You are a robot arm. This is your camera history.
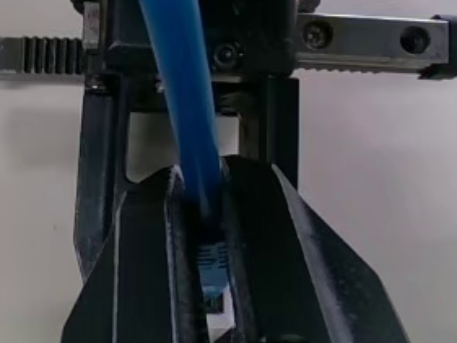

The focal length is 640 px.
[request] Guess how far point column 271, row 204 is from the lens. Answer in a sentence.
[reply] Point column 271, row 204 has a depth from the camera of 7.9 centimeters.
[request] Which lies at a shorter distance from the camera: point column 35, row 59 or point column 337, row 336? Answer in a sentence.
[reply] Of point column 35, row 59 and point column 337, row 336, the camera is closer to point column 337, row 336.
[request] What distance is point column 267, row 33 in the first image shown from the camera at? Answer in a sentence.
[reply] The camera is separated from point column 267, row 33 in the first image shown by 12.6 centimeters.
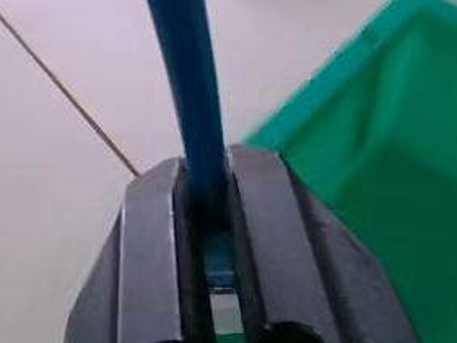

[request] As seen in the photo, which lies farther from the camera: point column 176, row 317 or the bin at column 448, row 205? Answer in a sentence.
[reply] Between point column 176, row 317 and the bin at column 448, row 205, the object deeper in the scene is the bin at column 448, row 205.
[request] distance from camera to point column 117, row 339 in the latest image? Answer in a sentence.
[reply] Along the camera's viewing axis, point column 117, row 339 in the latest image is 6.5 centimeters out.
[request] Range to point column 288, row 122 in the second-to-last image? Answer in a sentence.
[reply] In camera coordinates, point column 288, row 122 in the second-to-last image has a depth of 13.4 centimeters.
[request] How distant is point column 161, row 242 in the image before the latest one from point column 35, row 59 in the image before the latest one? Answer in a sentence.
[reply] The direct distance between point column 35, row 59 in the image before the latest one and point column 161, row 242 in the image before the latest one works out to 8.5 centimeters.
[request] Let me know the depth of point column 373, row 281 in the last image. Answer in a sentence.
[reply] Along the camera's viewing axis, point column 373, row 281 in the last image is 7.0 centimeters out.
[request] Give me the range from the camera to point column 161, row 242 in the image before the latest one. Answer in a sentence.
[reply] In camera coordinates, point column 161, row 242 in the image before the latest one has a depth of 7.7 centimeters.
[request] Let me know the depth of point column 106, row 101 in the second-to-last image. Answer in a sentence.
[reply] Point column 106, row 101 in the second-to-last image has a depth from the camera of 13.2 centimeters.
